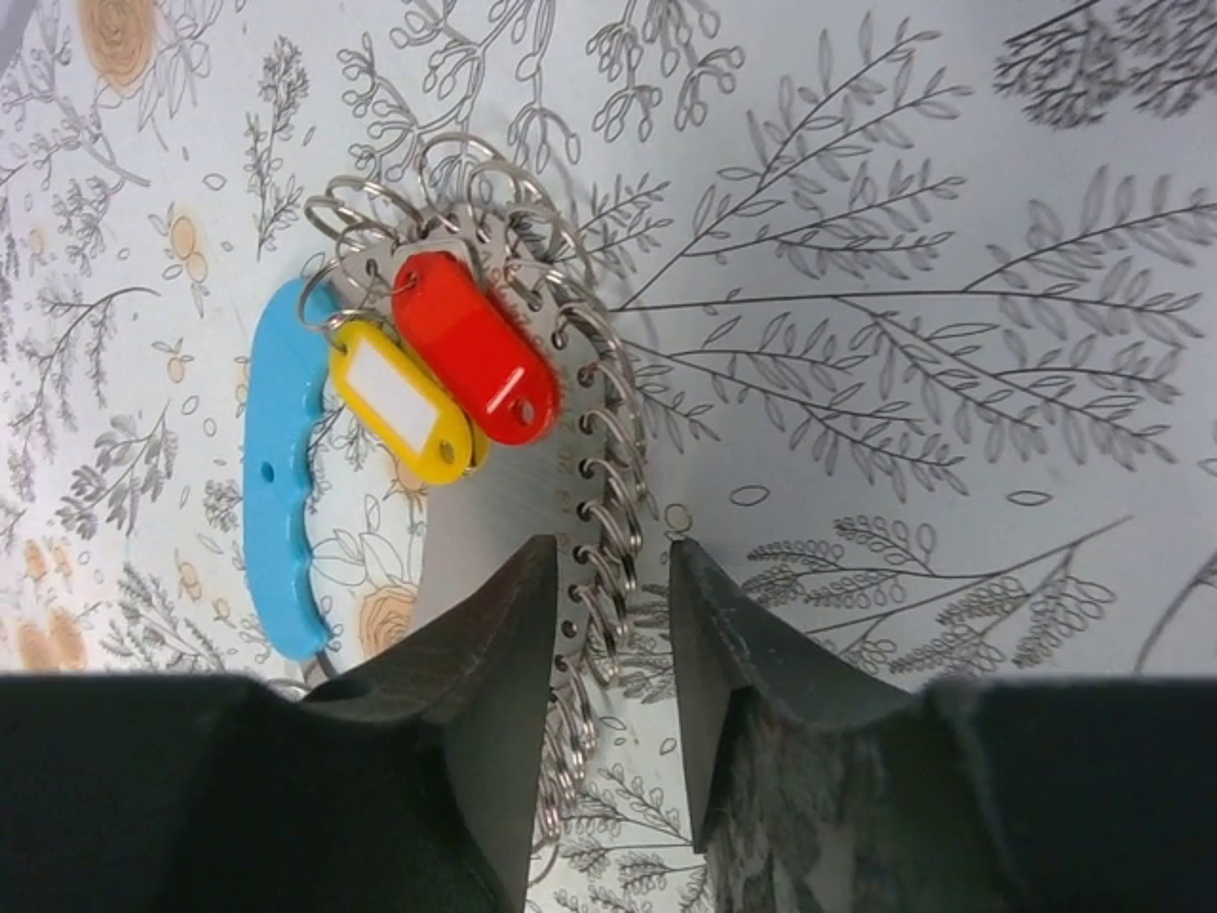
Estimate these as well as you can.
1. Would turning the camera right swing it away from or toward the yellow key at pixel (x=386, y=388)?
Away from
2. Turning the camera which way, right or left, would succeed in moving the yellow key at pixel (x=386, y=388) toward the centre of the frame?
Left
